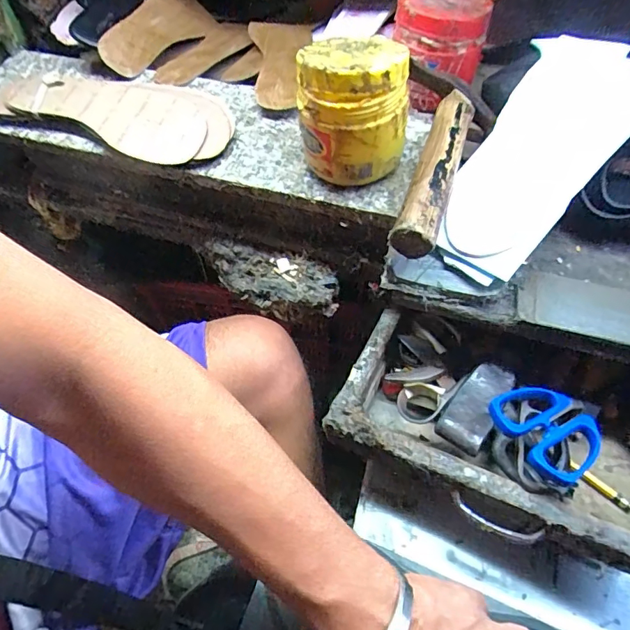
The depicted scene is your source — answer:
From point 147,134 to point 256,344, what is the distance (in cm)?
24.9

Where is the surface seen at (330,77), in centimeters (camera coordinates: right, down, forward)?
(1.2, -18.3, 36.0)

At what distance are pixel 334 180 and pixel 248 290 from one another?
0.516 ft

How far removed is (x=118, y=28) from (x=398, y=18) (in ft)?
1.13

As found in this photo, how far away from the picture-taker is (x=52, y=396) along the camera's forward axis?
23.6cm

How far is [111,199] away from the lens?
0.56 meters

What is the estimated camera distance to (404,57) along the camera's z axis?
37.0 centimetres

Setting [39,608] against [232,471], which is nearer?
[232,471]

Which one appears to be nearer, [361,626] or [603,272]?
[361,626]

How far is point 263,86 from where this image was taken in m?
0.52

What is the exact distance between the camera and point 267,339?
18.99 inches

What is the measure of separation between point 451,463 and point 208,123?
1.344 feet

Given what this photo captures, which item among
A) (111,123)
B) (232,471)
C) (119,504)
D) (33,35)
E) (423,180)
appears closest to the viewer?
(232,471)

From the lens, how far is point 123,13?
623 millimetres

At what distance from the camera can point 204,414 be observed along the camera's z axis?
0.26 m

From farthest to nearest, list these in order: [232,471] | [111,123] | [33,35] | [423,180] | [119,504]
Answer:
[33,35] → [111,123] → [119,504] → [423,180] → [232,471]

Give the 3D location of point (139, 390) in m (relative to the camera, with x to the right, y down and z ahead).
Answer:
(-0.091, 0.039, 0.244)

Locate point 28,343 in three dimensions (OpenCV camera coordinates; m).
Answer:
(-0.136, 0.014, 0.222)

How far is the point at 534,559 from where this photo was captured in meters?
0.42

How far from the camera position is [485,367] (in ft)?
1.42

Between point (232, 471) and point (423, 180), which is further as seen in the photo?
point (423, 180)

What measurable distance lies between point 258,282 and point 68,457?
24.9 centimetres

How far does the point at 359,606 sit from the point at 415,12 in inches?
20.57
